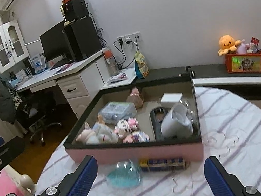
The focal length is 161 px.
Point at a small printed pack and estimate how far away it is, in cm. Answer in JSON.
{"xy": [163, 164], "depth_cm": 26.3}
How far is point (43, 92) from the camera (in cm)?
171.4
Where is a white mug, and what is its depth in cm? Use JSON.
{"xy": [177, 121], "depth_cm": 26.4}
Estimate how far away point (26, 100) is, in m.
1.469
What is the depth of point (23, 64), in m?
1.865
